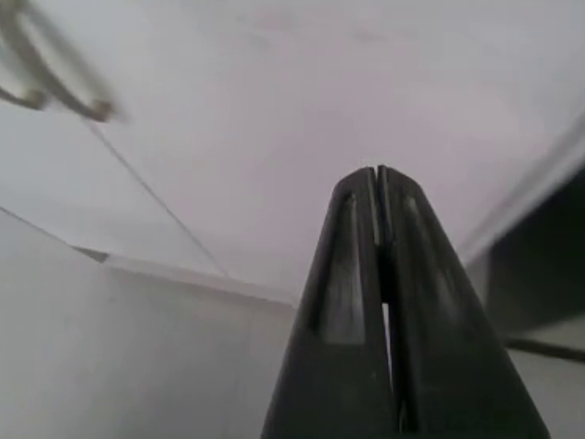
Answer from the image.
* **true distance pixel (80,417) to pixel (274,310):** 0.379 m
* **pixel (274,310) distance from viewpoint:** 0.959 m
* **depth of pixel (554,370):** 0.888 m
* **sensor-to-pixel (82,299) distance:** 0.974 m
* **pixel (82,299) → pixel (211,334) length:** 0.244 m
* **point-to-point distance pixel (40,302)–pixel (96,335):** 0.118 m
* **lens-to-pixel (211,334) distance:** 0.956 m
